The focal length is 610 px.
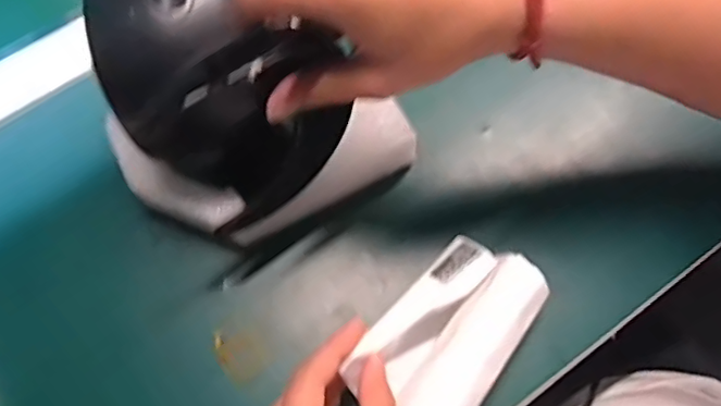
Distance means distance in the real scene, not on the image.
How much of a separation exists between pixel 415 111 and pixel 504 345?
0.16 metres

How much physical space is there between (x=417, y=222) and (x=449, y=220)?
22 mm

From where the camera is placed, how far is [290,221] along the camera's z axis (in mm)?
384

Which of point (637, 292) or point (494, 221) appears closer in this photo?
point (637, 292)

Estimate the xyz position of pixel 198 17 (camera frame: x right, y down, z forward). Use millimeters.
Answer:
(-74, -84, 283)

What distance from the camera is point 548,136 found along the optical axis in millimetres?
408

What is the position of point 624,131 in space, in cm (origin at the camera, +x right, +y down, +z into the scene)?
(17.1, -4.6, 39.7)

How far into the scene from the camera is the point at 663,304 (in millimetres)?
545

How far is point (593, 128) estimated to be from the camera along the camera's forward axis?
0.40 meters

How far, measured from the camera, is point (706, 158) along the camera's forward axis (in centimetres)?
37.9

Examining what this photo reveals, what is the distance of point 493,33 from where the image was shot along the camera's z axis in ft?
0.84

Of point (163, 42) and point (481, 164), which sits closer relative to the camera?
point (163, 42)

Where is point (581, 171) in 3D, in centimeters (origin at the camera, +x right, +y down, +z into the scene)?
(14.6, -2.1, 40.6)

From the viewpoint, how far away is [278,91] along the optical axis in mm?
282

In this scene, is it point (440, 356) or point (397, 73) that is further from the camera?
point (440, 356)

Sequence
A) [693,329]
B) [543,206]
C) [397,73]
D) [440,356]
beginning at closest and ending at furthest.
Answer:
[397,73], [440,356], [543,206], [693,329]

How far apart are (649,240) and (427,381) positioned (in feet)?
0.58

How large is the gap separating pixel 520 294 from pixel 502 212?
8.9cm

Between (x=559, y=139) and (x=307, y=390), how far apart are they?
0.771 feet

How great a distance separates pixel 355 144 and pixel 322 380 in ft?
0.47

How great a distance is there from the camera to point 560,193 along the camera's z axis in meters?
0.41

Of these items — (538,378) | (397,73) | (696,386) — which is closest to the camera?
(397,73)

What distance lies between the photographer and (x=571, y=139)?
1.331 ft
